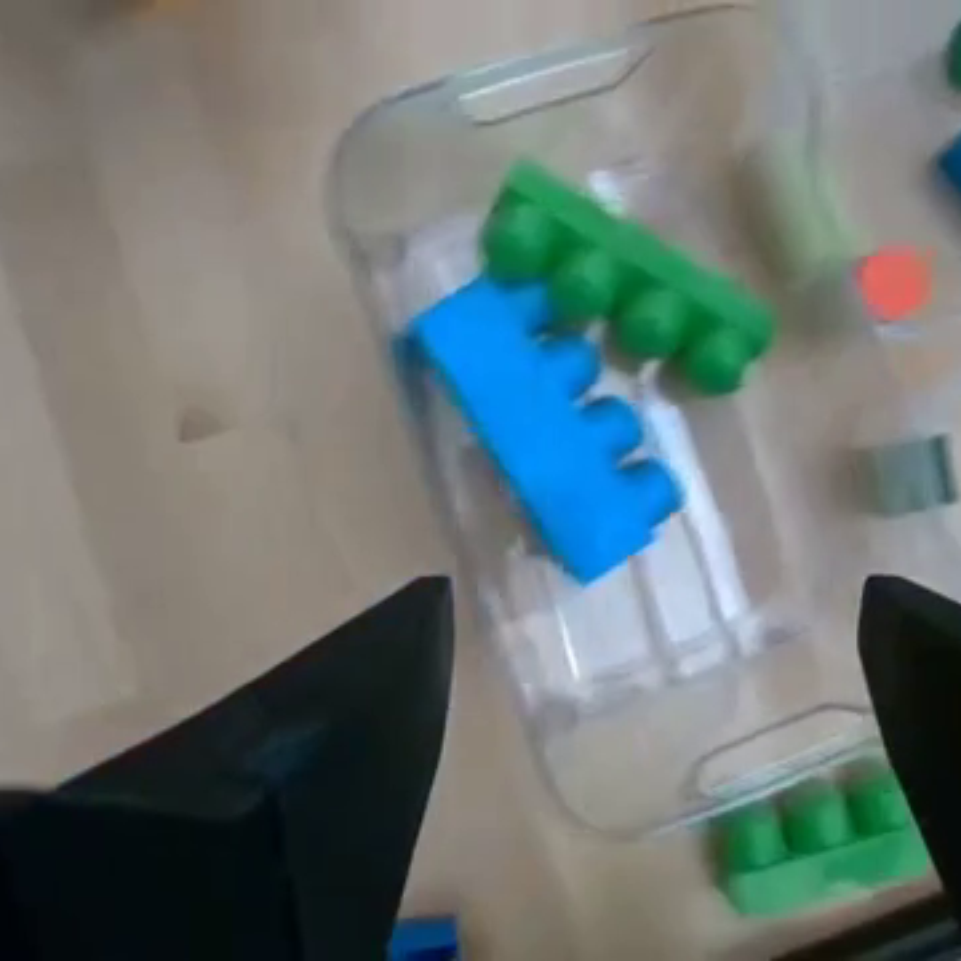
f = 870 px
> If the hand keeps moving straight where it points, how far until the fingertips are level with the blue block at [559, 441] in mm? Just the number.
238
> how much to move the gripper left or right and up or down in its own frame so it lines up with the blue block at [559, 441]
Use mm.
left: 23, down: 52
